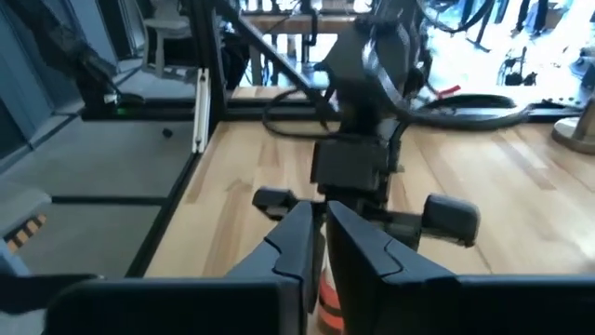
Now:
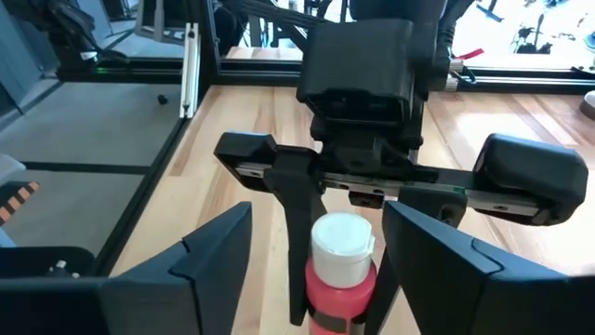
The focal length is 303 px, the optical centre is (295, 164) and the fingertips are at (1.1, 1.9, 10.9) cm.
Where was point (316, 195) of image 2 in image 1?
[318, 228]
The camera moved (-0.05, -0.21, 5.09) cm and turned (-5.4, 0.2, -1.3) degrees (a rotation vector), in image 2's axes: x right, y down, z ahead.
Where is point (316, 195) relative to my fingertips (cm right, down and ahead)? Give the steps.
Match in image 1: (318, 228)
Lens distortion: small
With the camera's turn undone = (318, 228) rotated by (5.4, -0.2, 1.3) degrees = (315, 199)
Parallax in y = 199 - 195 = 4 px, too small to triangulate
Estimated depth: about 17.1 cm
Right of the camera = (x - centre x) * depth / focal length = (316 - 295) * 17.1 / 303 = 1.2 cm
Down from the camera = (y - centre y) * depth / focal length = (195 - 164) * 17.1 / 303 = 1.7 cm
Offset = (right, down, depth) - fingertips = (1.2, 1.7, 17.1) - (1.1, 1.9, 10.9) = (0.1, -0.2, 6.2) cm
Would closing now pinch that exact spot? no
